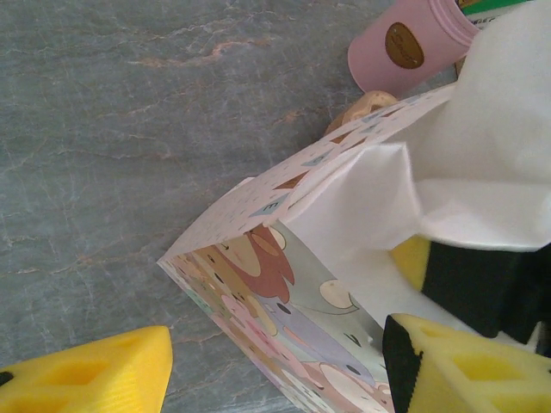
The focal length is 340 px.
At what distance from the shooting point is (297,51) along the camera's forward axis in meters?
0.44

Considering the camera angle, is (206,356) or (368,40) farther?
(368,40)

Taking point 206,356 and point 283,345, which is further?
point 206,356

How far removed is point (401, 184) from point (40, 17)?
37.2 cm

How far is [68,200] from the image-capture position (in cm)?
29.7

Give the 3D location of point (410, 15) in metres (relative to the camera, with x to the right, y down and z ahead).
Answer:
(0.154, -0.213, 0.372)

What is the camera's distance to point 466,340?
74 mm

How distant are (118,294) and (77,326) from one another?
3.9cm

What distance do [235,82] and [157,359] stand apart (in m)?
0.36

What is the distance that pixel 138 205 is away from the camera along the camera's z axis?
321 millimetres

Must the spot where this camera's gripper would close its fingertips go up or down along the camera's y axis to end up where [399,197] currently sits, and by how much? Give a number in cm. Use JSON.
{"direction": "up", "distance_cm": 3.8}

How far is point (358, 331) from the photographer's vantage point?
0.373ft

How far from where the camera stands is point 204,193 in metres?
0.35

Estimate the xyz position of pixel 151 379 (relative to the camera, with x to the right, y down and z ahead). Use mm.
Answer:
(-29, 42, 81)

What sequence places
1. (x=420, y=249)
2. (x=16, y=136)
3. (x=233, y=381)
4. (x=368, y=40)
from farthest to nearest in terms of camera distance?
(x=368, y=40), (x=233, y=381), (x=16, y=136), (x=420, y=249)

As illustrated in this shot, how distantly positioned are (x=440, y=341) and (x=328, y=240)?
3.9cm

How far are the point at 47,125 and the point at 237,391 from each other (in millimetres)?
305

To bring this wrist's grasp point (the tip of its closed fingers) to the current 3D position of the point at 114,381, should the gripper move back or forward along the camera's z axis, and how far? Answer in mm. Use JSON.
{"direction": "back", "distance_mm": 30}

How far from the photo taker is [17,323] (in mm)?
267

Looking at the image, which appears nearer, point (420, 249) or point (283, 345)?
point (420, 249)

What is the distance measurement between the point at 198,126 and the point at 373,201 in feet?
0.95

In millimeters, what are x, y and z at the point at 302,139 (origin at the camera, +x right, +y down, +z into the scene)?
(38, -83, 415)

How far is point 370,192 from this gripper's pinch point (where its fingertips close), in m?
0.05

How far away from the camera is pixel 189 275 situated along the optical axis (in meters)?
0.24

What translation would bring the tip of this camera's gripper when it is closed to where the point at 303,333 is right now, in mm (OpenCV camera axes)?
(14, 23, 62)

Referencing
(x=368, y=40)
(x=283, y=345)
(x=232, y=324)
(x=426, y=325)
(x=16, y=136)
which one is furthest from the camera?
(x=368, y=40)

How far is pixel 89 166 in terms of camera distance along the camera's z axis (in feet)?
1.01
